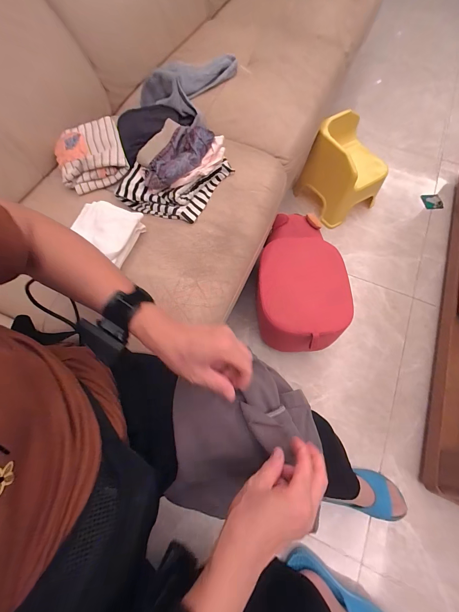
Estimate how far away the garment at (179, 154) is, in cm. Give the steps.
Opposite edges: (202, 126), (151, 190)
Physical size ~ 17.7 cm
Apparent size = sqrt((202 - 151)**2 + (190 - 126)**2) = 82 px
Focal length ~ 270 px
Distance = focal length * physical size / apparent size = 270 * 17.7 / 82 = 58.3 cm
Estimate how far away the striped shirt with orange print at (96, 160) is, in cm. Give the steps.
Opposite edges: (59, 167), (122, 147)
Physical size ~ 14.7 cm
Apparent size = sqrt((122 - 59)**2 + (167 - 147)**2) = 66 px
Distance = focal length * physical size / apparent size = 270 * 14.7 / 66 = 60.1 cm
